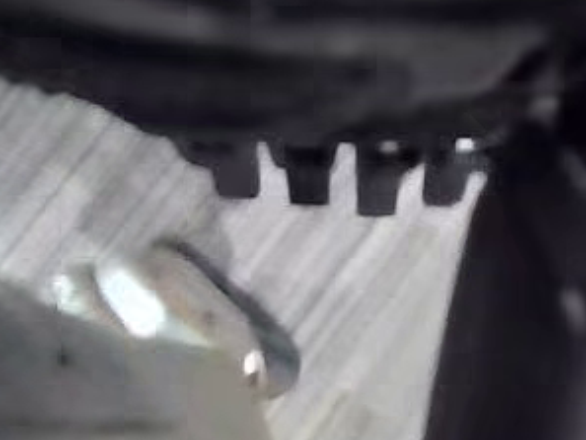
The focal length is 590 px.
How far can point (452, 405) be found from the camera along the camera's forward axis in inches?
2.37

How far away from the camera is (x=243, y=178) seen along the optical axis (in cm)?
10.6

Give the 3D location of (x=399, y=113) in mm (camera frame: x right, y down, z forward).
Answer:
(11, -11, 61)

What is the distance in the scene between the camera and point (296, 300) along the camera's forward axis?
25.30 inches

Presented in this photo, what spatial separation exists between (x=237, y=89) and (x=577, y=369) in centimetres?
4.0

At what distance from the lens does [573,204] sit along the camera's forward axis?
4.6cm

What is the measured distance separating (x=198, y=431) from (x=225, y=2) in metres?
0.113

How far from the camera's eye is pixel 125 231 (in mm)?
602

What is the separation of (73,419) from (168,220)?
0.520 meters

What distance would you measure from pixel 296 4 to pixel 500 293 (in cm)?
3.1

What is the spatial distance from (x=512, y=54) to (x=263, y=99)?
24 mm

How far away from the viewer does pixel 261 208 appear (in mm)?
624

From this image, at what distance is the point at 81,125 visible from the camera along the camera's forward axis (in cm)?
58.5

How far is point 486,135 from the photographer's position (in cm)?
6.3

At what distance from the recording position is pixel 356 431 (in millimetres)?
678

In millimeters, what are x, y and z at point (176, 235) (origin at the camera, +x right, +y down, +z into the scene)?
(-118, 18, 611)

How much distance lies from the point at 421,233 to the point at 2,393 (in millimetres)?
606

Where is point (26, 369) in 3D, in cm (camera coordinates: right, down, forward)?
(-4.2, 2.4, 9.5)
